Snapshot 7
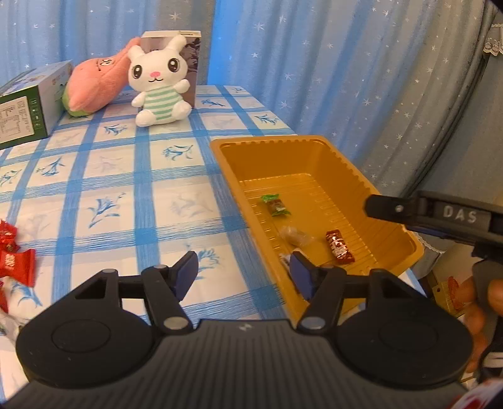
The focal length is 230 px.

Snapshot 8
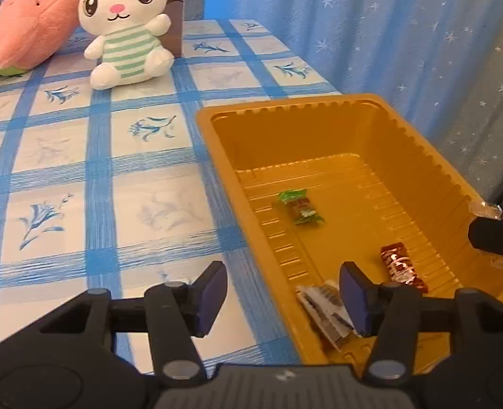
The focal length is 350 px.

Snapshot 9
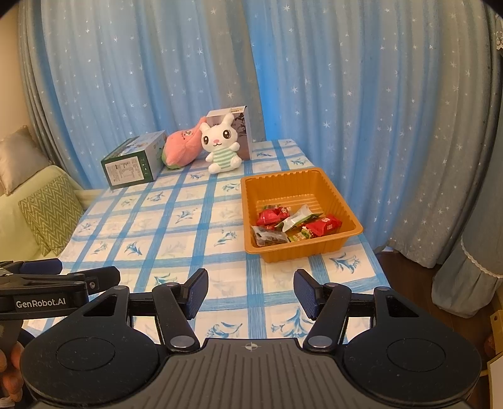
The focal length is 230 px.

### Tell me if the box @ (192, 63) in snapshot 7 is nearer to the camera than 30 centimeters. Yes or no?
No

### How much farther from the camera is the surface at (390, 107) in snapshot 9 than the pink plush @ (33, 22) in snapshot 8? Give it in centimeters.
39.1 centimeters

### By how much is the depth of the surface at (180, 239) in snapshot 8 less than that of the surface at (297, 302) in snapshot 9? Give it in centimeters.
7.3 centimeters

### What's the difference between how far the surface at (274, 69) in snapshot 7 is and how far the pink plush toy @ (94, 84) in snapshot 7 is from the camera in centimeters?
28.5 centimeters

